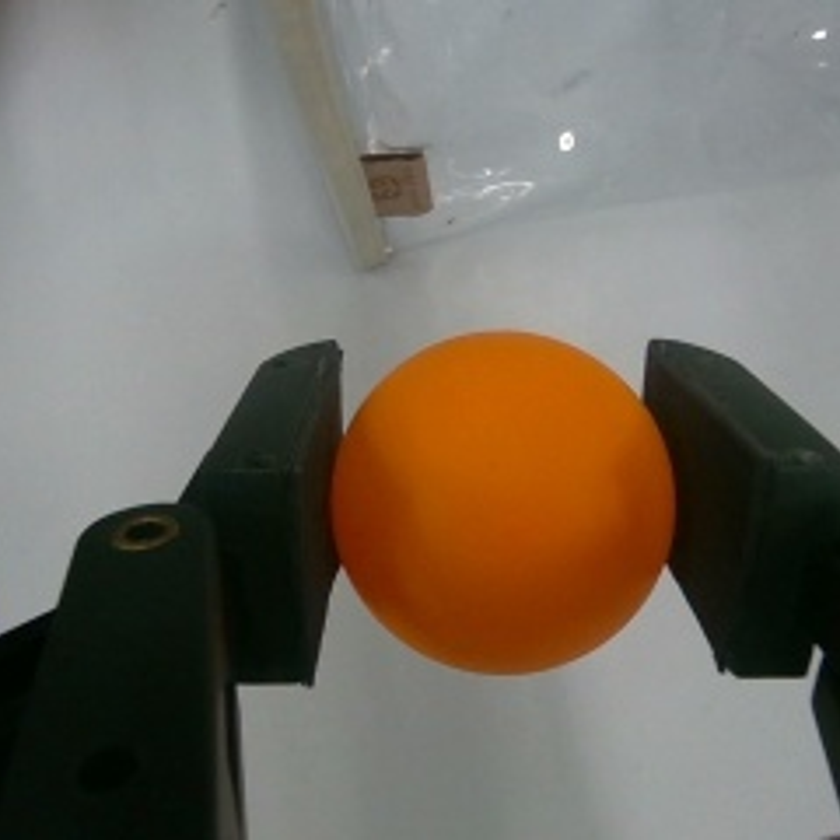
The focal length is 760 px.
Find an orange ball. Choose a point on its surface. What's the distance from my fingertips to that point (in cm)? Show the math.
Where the fingertips would meet: pixel (499, 463), depth: about 11.2 cm
Orange ball: pixel (498, 502), depth: about 8.7 cm
Forward = object depth - fingertip depth = 8.7 - 11.2 = -2.5 cm
Right of the fingertips: about -0.2 cm
Down from the fingertips: about 0.3 cm
Total distance = sqrt(forward^2 + right^2 + down^2) = sqrt((-2.5)^2 + (-0.2)^2 + 0.3^2) = 2.5 cm
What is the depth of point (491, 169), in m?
0.26
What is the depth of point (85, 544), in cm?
7.1
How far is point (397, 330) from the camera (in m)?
0.26
